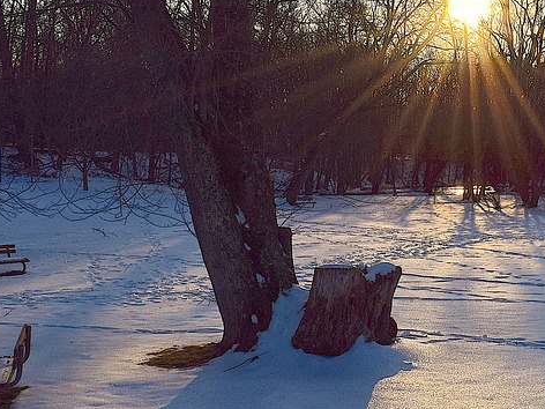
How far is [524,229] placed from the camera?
79.4ft

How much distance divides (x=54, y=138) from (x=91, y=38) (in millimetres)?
4133

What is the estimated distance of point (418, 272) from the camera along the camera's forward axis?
1431cm

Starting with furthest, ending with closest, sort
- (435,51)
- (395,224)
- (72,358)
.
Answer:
(435,51)
(395,224)
(72,358)

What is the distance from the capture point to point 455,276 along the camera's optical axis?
44.9ft

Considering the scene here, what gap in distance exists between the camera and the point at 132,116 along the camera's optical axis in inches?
453

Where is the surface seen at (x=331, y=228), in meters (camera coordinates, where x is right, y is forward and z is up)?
(1.69, 24.74, -0.66)

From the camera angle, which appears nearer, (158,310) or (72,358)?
(72,358)

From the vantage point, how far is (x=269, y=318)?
25.3 feet

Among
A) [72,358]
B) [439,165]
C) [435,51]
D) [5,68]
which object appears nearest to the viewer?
[72,358]

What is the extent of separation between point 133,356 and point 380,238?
44.2 feet

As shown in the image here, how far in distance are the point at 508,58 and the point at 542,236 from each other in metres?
17.6

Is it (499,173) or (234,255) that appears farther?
(499,173)

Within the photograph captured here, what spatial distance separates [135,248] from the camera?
20204 mm

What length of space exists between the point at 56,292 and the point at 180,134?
20.4ft

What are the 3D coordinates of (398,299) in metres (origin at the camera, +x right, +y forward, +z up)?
(1.64, 11.30, -1.24)

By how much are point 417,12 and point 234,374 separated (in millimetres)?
25513

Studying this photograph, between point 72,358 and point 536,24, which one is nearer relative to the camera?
point 72,358

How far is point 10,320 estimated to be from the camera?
10650 mm

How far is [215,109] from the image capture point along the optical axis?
291 inches

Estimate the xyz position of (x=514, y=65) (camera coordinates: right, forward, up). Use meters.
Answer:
(10.34, 36.76, 6.03)

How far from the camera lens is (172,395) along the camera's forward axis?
6785 mm

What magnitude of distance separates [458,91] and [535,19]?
612cm
